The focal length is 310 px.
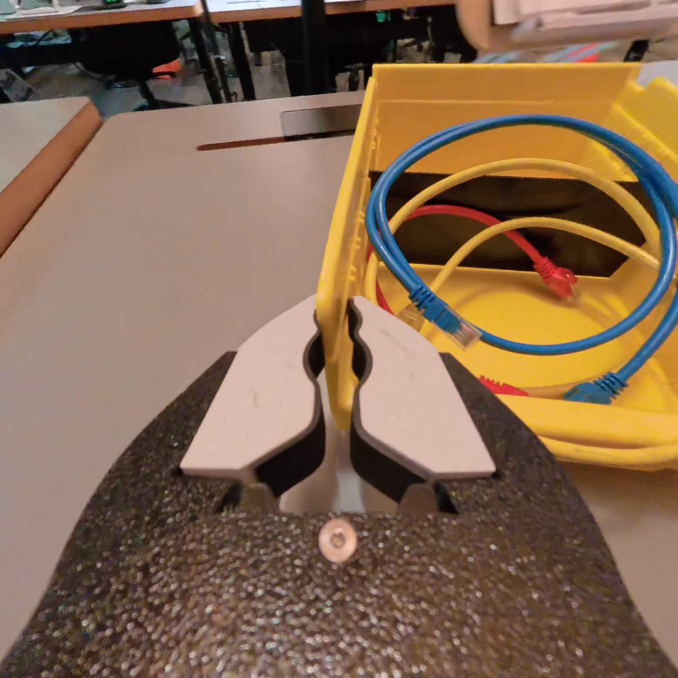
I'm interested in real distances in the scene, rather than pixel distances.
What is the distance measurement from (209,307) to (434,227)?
0.18 m

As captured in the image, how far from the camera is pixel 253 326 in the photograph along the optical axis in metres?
0.23

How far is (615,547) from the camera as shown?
5.75 inches

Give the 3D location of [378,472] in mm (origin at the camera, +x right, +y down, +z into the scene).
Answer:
(9, 30, 73)

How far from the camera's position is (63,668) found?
40mm

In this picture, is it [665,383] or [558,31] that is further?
[558,31]

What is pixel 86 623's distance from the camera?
0.140ft

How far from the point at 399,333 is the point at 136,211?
0.35 meters

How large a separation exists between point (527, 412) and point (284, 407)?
0.362ft

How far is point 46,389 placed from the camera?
205mm

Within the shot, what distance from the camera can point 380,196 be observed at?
166 millimetres

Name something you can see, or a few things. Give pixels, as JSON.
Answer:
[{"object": "cords", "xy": [532, 222]}]

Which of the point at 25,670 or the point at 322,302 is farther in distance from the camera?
the point at 322,302

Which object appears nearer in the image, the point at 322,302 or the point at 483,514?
the point at 483,514

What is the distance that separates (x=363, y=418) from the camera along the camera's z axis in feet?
0.24

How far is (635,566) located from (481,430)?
14.5cm

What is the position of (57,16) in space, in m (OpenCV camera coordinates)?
(-1.006, -1.158, 1.073)

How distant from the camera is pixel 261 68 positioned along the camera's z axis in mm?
3140
